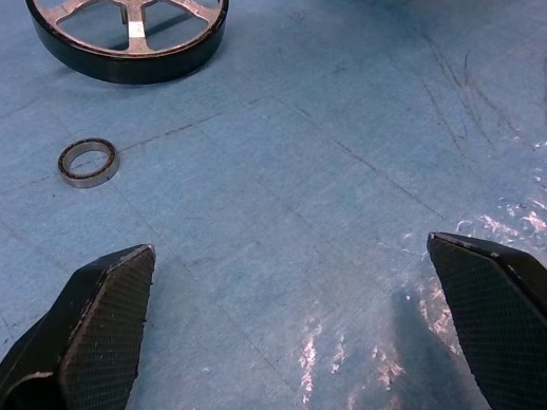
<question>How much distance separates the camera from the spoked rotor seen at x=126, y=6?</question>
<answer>0.166 metres</answer>
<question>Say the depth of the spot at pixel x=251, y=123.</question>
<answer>0.160 metres</answer>
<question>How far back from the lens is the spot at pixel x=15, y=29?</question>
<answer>0.200 metres</answer>
